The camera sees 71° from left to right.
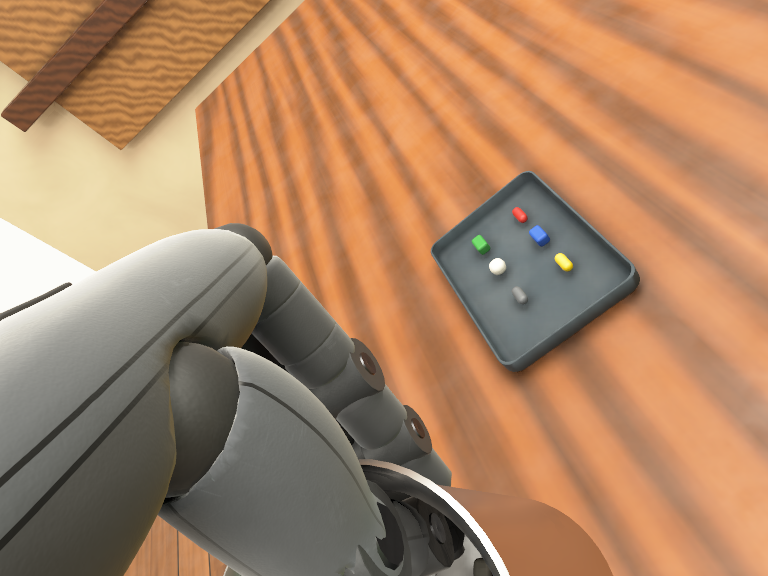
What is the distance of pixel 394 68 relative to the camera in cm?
73.4

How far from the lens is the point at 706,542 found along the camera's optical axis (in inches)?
10.81

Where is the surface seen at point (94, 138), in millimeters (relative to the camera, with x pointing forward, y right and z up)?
(2191, -1168, 603)

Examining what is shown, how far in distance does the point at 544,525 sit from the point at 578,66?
479 mm

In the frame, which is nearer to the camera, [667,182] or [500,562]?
[500,562]

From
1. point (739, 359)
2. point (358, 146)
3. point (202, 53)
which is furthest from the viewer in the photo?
point (202, 53)

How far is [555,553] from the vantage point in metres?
0.135

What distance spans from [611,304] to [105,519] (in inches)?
13.96

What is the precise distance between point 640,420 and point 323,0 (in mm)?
1002

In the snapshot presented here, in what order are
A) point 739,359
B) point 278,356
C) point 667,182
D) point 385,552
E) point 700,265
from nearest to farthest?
point 385,552
point 278,356
point 739,359
point 700,265
point 667,182

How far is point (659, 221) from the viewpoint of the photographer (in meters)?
0.382

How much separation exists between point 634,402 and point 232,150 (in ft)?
2.595

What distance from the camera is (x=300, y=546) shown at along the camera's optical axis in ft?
0.295

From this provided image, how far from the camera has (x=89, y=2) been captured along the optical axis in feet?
6.048

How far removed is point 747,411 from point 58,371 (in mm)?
332

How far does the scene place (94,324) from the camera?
7.5 cm

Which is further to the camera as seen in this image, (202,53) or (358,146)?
(202,53)

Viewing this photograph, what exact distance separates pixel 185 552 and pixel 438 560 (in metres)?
1.811

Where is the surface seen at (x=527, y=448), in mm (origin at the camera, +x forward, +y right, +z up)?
(355, 94, -105)

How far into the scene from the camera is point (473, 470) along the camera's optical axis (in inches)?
14.53

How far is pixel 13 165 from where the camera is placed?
2163 mm

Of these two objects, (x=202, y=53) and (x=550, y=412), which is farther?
(x=202, y=53)

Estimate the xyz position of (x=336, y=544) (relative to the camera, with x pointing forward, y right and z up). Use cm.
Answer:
(9.4, -0.8, -4.4)
